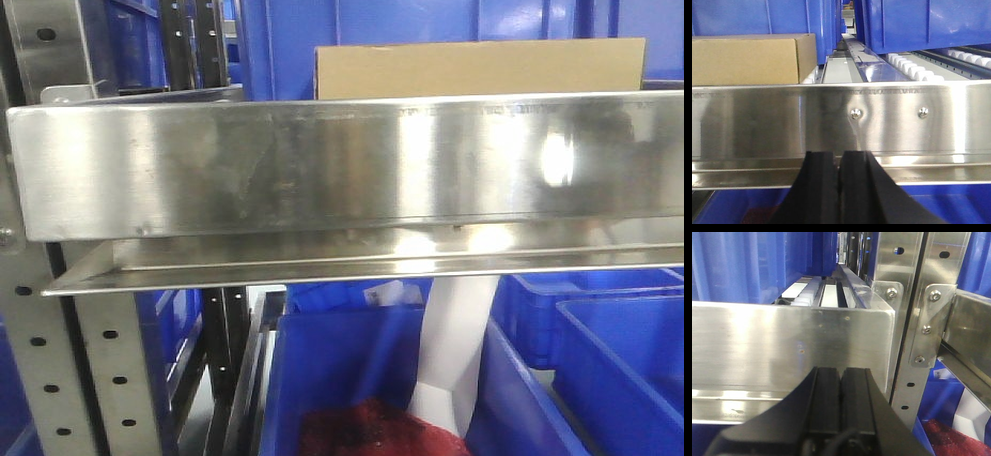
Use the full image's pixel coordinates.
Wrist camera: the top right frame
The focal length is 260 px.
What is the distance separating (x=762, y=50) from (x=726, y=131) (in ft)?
0.323

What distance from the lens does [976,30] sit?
596 mm

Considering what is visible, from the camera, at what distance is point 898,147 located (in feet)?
0.742

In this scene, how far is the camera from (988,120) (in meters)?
0.224

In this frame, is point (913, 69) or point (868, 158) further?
point (913, 69)

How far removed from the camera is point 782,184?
8.78 inches

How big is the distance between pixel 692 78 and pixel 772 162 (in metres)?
0.144

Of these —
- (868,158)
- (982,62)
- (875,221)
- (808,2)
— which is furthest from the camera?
(982,62)

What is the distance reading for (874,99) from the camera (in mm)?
217

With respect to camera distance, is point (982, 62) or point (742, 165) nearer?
point (742, 165)

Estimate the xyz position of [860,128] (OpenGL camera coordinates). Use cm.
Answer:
(1.6, -1.4, -22.1)

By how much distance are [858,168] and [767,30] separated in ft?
1.238

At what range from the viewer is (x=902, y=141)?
8.87 inches

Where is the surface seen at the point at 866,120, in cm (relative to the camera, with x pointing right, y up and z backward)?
(2.1, -0.8, -22.0)

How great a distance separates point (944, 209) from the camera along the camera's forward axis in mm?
861

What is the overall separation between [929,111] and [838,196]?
0.158 meters

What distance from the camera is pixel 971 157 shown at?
0.231 meters
